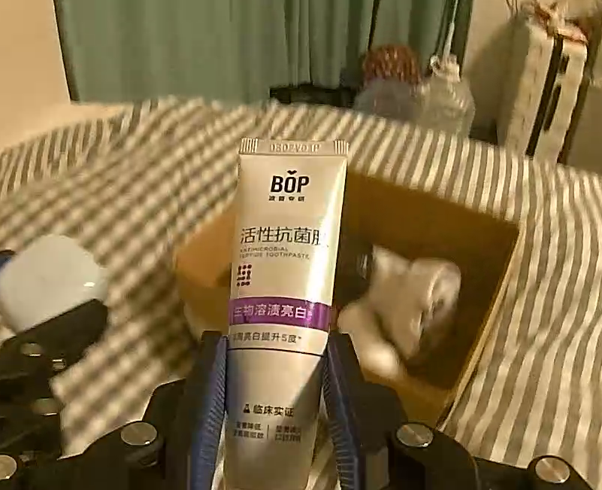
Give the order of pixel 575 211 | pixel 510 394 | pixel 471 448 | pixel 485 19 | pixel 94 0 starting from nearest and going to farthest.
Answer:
pixel 471 448 < pixel 510 394 < pixel 575 211 < pixel 94 0 < pixel 485 19

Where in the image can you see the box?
[487, 292]

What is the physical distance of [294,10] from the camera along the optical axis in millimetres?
2140

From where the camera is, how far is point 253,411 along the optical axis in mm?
115

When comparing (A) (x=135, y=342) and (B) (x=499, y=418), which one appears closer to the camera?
(B) (x=499, y=418)

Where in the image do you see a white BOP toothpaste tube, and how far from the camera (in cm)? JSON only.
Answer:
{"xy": [288, 292], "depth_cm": 11.7}

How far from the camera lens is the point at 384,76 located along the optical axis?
2.142m

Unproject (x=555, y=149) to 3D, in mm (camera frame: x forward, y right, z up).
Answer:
(1784, 1120, 405)

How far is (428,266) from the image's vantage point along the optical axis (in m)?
0.363

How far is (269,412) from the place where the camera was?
4.51 inches

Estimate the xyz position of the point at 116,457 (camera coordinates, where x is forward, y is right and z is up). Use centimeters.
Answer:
(7.0, -3.1, -3.7)

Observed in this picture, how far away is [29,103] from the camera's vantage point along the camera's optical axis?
2.464 ft

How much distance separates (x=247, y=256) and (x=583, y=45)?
1954mm

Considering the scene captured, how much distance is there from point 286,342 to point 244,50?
1.866 metres

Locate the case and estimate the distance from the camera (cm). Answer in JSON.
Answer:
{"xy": [47, 282], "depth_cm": 16.8}

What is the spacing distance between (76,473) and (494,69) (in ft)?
7.859

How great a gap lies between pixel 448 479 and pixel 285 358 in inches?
2.26

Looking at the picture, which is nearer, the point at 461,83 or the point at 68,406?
the point at 68,406

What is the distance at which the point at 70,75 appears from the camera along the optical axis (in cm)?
87.7

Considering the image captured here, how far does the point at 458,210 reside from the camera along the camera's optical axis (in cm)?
38.4
